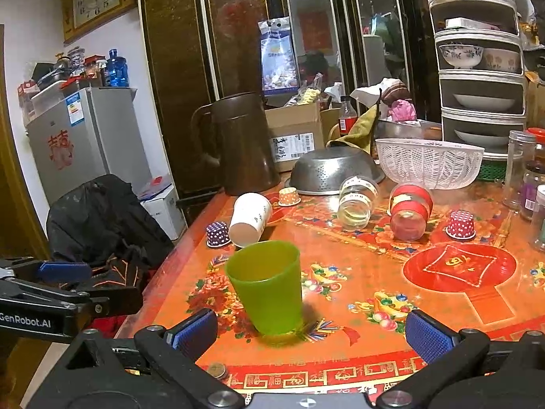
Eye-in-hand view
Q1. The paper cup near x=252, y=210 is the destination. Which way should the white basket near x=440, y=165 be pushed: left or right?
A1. Left

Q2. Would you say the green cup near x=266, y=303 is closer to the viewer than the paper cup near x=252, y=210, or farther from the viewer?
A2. Closer

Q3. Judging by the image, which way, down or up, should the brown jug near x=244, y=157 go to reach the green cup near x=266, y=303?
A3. Down

